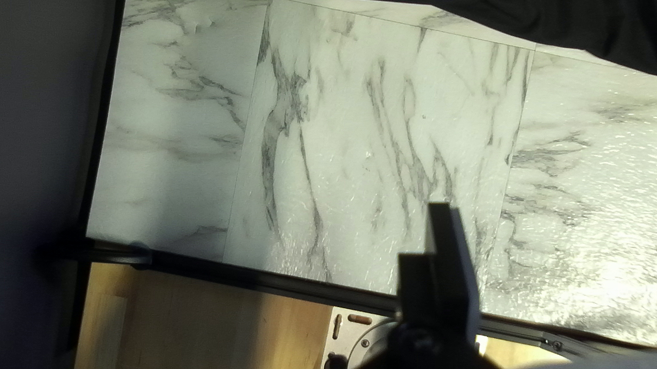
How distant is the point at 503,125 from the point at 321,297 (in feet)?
0.94

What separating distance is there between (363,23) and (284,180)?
19.9 cm

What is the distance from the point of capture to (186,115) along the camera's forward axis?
0.69m

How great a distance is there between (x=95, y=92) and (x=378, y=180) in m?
0.33

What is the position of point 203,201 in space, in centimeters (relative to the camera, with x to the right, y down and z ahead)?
(-14.2, 2.1, 68.8)

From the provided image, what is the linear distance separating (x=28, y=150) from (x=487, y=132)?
483 millimetres

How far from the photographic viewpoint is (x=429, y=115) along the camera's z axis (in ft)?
2.21

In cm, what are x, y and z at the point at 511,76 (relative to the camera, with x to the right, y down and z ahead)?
(20.9, -12.3, 66.6)

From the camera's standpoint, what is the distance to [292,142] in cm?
68.2

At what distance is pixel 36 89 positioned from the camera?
60.8 centimetres

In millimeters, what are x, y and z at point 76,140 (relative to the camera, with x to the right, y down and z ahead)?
(-281, -48, 692)

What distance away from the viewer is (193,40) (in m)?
0.69

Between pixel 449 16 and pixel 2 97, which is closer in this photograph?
pixel 2 97

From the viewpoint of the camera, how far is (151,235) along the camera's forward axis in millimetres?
691

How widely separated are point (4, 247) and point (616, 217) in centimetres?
65.6

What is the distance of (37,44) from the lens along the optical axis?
0.59 meters

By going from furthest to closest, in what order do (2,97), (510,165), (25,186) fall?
(510,165) → (25,186) → (2,97)

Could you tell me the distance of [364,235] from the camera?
67.7cm

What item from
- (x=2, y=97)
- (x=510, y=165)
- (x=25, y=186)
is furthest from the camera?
(x=510, y=165)

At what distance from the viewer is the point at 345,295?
67.3 cm

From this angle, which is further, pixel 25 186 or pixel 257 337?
pixel 257 337

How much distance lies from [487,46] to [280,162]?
10.65 inches

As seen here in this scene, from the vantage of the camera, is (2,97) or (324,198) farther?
(324,198)
